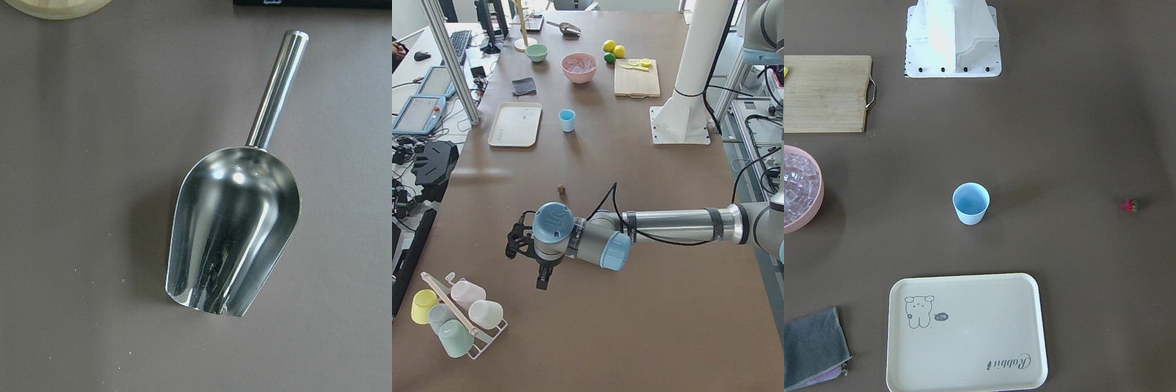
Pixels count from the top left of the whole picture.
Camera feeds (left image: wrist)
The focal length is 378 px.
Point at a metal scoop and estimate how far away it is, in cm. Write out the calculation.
Location: (236, 237)
Opposite edges: (203, 310), (296, 31)
Size in pixels = sqrt((296 - 203)**2 + (310 - 31)**2) = 294 px
Physical size ~ 23.8 cm
Distance = focal length * physical size / size in pixels = 378 * 23.8 / 294 = 30.6 cm
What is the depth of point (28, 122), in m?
0.342
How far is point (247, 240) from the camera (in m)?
0.321
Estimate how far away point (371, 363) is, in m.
0.342
